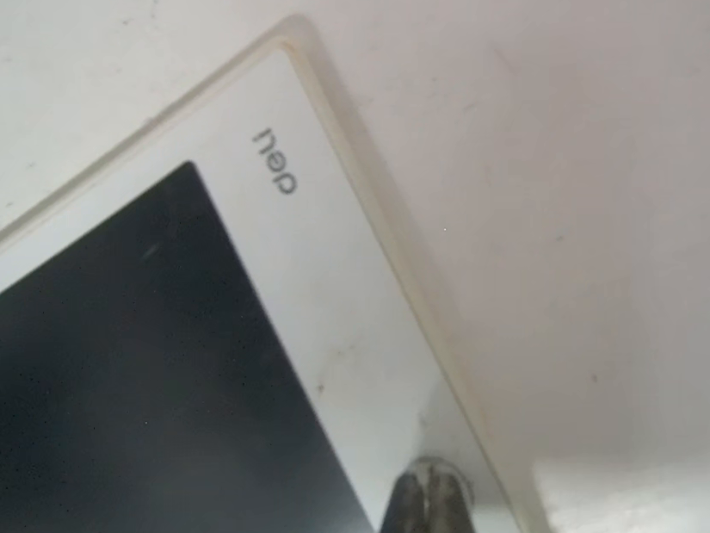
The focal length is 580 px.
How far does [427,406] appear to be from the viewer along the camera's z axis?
0.359ft

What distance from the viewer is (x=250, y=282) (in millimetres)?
114

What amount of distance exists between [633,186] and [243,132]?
2.71 inches

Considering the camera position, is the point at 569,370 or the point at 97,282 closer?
the point at 569,370

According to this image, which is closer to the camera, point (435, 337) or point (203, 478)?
point (435, 337)

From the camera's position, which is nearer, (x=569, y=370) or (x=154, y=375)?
(x=569, y=370)

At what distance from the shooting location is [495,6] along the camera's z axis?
0.287 ft

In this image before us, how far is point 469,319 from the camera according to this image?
103 millimetres

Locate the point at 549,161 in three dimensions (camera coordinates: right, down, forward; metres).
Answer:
(0.032, -0.016, 0.091)

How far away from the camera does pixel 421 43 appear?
9.3 cm

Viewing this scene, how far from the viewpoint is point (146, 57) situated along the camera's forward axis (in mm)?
110

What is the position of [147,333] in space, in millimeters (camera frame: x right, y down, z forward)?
(-41, 12, 124)

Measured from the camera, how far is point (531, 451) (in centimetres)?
10.5

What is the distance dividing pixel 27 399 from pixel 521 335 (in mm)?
106

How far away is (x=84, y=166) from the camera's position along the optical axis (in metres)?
0.120

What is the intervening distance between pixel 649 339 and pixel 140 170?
0.318 ft

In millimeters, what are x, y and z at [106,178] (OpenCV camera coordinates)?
(-48, -17, 119)

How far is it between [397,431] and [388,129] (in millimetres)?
52

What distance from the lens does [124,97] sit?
0.113 meters

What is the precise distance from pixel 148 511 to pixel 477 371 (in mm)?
77
